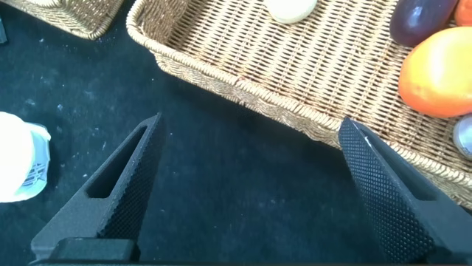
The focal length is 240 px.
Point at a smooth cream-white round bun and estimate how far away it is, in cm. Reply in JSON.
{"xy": [289, 11], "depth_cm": 25.6}
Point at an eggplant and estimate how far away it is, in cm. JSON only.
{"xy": [420, 17], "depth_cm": 21.1}
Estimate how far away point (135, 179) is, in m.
0.090
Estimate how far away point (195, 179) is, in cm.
26.2
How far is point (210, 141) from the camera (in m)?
0.268
